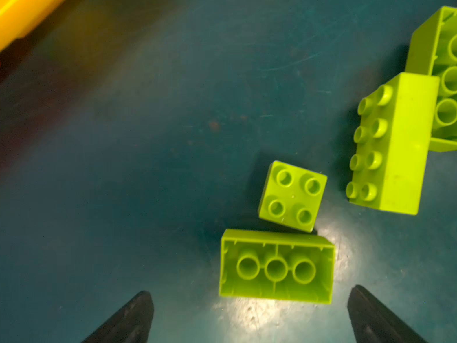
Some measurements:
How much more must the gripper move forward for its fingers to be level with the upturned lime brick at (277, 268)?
16 millimetres.
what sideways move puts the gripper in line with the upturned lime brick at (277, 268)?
Right 16 millimetres.
